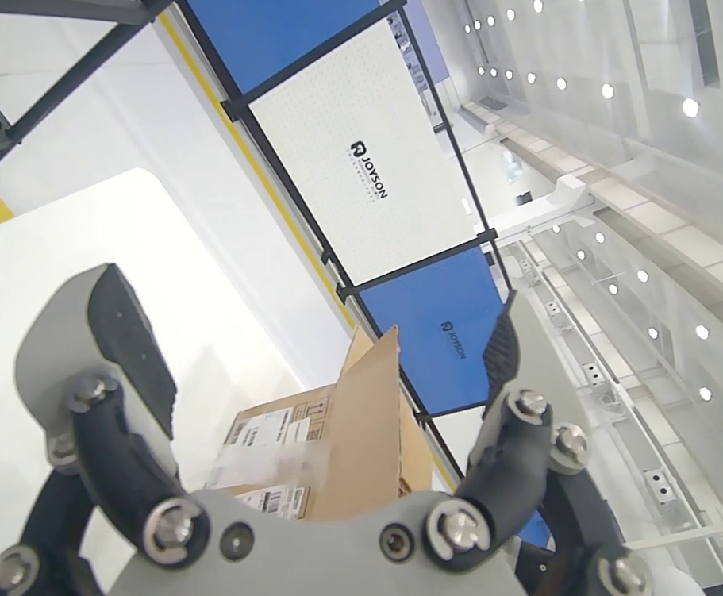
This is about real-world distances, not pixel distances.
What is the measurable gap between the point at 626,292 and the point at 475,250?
4.468m

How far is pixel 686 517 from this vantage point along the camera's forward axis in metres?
5.081

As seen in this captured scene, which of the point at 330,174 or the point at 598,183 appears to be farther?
the point at 598,183

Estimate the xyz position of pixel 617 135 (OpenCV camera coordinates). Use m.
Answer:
(3.400, -2.164, 5.179)

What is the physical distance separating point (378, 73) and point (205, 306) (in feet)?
6.850

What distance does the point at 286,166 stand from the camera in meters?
2.485

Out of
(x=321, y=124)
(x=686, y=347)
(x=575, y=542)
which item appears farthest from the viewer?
(x=686, y=347)

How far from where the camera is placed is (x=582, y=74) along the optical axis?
506.5cm

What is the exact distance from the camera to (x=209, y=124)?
2.021 metres

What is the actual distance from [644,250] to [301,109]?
15.901ft

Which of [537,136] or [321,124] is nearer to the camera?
[321,124]

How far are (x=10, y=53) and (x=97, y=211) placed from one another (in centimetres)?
119.8

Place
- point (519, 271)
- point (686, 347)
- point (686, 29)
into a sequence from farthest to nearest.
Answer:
point (519, 271)
point (686, 347)
point (686, 29)

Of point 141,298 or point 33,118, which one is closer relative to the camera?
point 141,298

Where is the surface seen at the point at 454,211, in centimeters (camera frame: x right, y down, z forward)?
(62.7, -58.7, 263.2)

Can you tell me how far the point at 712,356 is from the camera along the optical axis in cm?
477.7

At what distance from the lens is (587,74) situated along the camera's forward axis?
5.006 metres

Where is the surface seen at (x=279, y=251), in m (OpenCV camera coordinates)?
(-0.502, -0.285, 2.316)

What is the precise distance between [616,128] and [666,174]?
3.054ft

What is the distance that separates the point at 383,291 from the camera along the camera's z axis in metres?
3.045

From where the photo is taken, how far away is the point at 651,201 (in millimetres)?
4961

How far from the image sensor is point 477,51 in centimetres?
583.4

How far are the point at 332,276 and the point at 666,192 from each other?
451.8cm
